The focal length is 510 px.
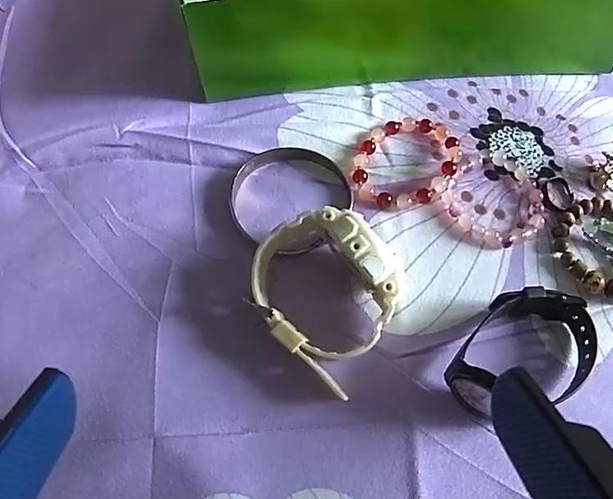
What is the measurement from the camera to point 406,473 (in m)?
0.20

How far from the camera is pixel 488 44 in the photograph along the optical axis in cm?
26.2

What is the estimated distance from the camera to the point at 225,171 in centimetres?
26.1

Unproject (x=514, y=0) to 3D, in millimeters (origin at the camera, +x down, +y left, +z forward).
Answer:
(-131, -113, 231)

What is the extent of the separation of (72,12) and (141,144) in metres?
0.16

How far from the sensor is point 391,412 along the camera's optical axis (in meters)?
0.21

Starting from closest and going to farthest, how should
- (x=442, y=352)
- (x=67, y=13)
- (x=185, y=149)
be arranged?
(x=442, y=352), (x=185, y=149), (x=67, y=13)

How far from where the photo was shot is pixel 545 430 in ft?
0.29

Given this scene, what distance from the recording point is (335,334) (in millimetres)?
225

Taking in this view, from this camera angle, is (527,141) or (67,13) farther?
(67,13)

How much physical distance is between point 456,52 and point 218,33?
13.5 centimetres

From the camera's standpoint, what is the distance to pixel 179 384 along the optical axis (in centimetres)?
21.5

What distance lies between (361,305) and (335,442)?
0.06 m

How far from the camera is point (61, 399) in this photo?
0.10 m

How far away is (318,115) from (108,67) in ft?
0.48

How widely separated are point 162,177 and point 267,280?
0.270 feet

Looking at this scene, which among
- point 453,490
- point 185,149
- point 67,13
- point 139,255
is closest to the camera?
point 453,490

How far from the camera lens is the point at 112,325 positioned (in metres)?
0.23

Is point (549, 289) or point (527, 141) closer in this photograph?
point (549, 289)

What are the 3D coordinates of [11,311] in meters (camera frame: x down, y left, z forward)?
(0.034, 0.153, 0.230)

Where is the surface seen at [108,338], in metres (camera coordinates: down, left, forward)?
(0.043, 0.093, 0.224)

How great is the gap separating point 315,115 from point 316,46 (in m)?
0.04

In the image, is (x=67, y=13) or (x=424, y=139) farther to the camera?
(x=67, y=13)
